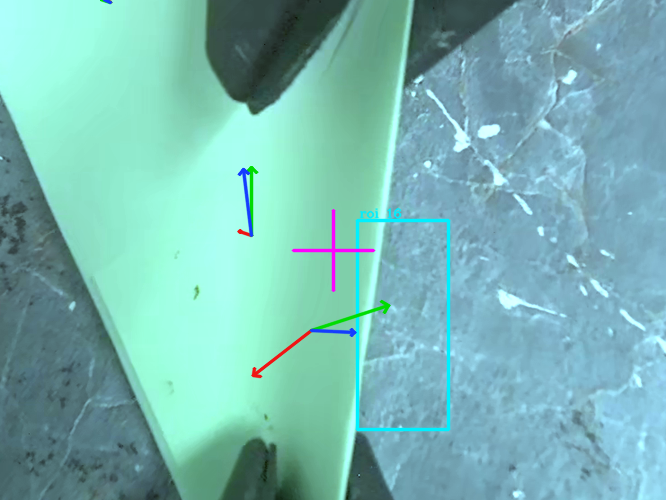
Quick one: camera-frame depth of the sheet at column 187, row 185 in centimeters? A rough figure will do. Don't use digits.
Twelve centimetres.
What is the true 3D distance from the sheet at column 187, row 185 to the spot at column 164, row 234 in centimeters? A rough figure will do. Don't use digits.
One centimetre.
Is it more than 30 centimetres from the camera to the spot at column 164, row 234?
No.
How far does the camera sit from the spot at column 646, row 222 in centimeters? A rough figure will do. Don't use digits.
Twelve centimetres.
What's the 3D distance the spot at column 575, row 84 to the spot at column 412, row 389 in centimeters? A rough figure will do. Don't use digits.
Seven centimetres.
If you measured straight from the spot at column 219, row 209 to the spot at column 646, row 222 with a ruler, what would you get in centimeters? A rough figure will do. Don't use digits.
Eight centimetres.
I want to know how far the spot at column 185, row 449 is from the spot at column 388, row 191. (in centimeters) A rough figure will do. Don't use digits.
Six centimetres.
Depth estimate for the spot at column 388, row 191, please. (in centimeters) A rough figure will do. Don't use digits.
Twelve centimetres.
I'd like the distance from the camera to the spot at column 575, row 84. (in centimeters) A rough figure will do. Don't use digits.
Thirteen centimetres.
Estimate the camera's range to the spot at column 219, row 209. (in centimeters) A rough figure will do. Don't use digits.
Twelve centimetres.
